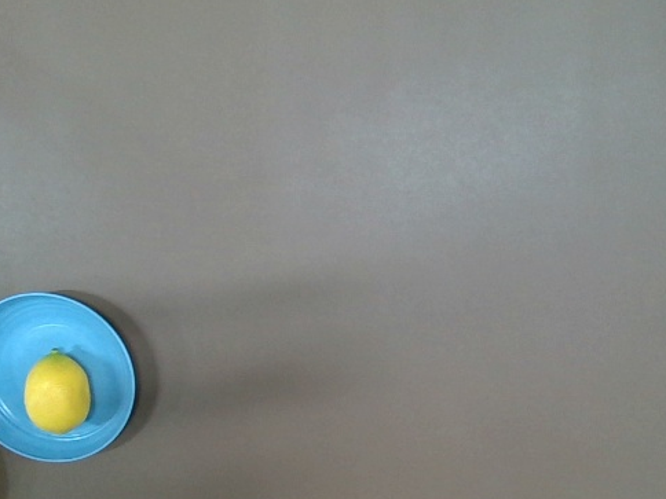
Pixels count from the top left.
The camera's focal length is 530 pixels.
Suppose the left side of the image were blacked out. Would the blue plate at pixel 17,330 be hidden? Return JSON.
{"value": "yes"}

For someone behind the camera facing the same way, is the blue plate at pixel 17,330 on their left-hand side? Return JSON.
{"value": "yes"}

When carrying the blue plate at pixel 17,330 past obstacles, does the arm need less clearance than with the lemon at pixel 57,388? Return JSON.
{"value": "no"}

Does the blue plate at pixel 17,330 need a smaller clear spot on the shelf than the lemon at pixel 57,388 before the robot sets it down? Return JSON.
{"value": "no"}

